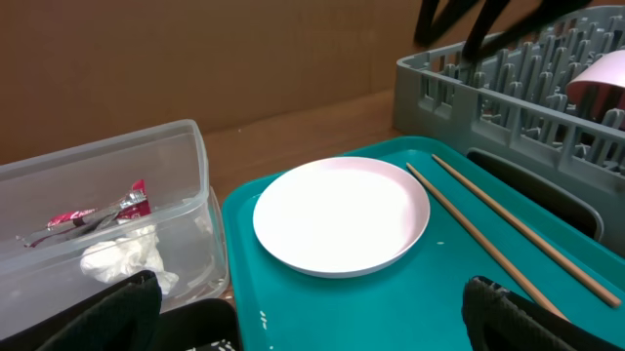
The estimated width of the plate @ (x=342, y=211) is 18.4 cm.
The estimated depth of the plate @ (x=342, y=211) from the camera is 35.0 cm.
